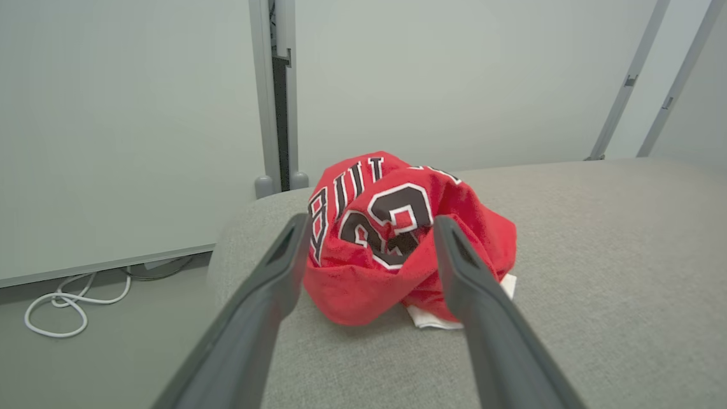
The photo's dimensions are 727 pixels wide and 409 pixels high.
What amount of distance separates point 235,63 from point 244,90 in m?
0.050

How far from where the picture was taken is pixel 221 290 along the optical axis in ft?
1.022

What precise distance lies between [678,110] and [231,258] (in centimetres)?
108.7

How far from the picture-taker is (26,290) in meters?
0.688

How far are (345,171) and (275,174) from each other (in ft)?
1.595

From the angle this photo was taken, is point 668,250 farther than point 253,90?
No

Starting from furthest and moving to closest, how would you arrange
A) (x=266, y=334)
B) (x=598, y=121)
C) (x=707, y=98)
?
(x=598, y=121)
(x=707, y=98)
(x=266, y=334)

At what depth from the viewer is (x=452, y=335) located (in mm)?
231

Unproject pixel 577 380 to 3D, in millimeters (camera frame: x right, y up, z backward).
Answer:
(148, -121, -203)

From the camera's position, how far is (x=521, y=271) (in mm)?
293

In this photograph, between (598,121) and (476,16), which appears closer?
(476,16)

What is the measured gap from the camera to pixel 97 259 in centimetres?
66.3

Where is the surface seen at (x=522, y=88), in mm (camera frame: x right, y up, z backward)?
(427, 313, -817)

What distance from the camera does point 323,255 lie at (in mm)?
222

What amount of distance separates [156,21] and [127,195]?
1.087 feet

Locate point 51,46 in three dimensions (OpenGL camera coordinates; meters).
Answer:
(-0.479, 0.243, -0.468)

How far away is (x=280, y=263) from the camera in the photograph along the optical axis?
0.083 meters

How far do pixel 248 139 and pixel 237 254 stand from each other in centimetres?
38.2

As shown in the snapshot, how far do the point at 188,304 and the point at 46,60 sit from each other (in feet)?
1.660

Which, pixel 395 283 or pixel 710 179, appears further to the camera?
pixel 710 179

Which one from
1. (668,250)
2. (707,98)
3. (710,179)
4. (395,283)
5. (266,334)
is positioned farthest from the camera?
(707,98)

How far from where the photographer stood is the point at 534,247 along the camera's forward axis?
0.329 metres

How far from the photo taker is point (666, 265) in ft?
1.029
